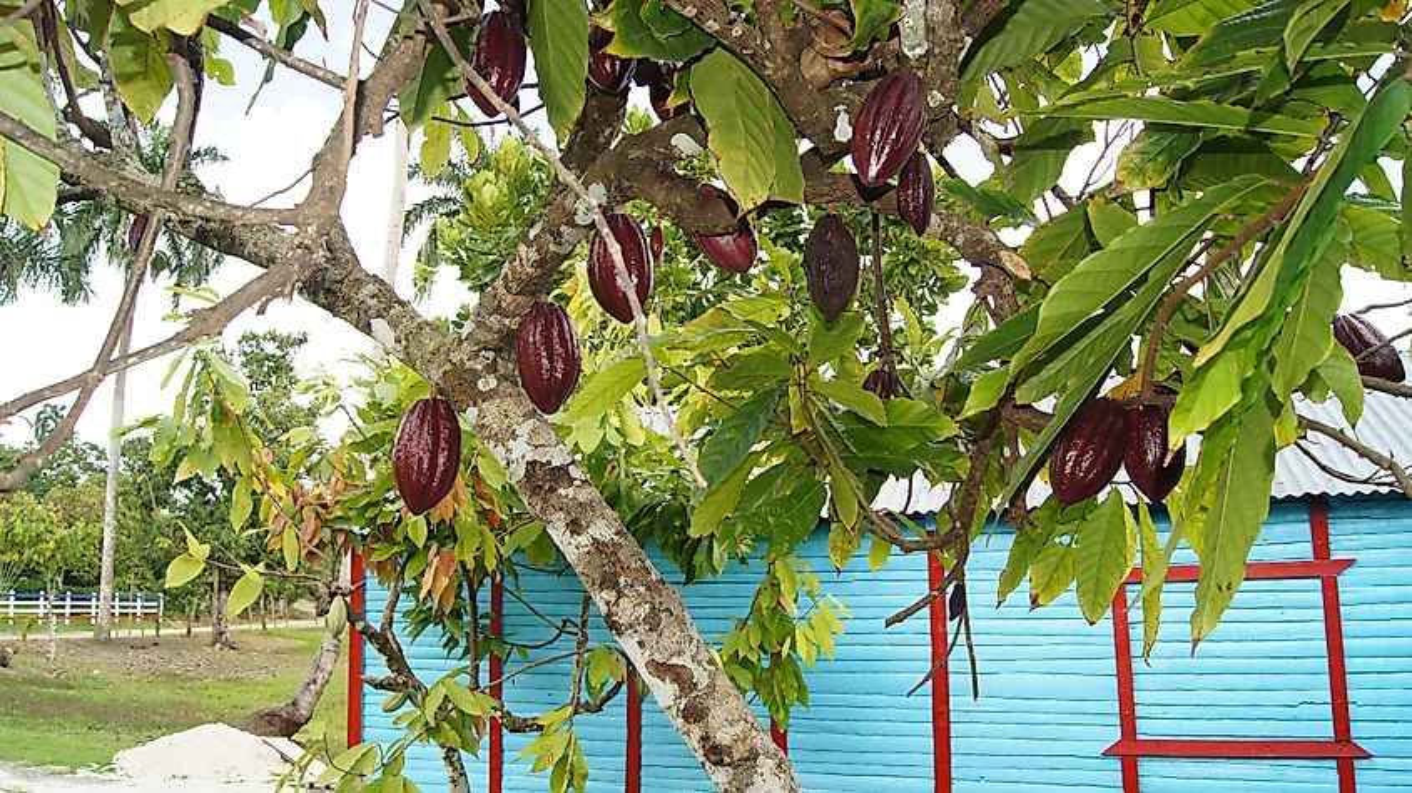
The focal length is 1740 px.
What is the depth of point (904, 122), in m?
2.498
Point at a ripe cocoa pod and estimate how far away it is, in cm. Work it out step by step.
Pixel: (888, 127)
Edge pixels: (868, 186), (908, 70)
Apparent size = √((908 - 868)² + (186 - 70)²) = 123 px
Physical size ≈ 17.6 cm
Depth = focal length × physical size / apparent size = 1740 × 17.6 / 123 = 249.0 cm
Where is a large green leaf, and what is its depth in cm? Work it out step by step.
Pixel: (1183, 114)
Edge pixels: (1050, 107), (1324, 124)
Apparent size = √((1324 - 1050)² + (124 - 107)²) = 275 px
Physical size ≈ 34.5 cm
Depth = focal length × physical size / apparent size = 1740 × 34.5 / 275 = 218.3 cm
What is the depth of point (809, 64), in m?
2.640
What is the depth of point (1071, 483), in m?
2.500
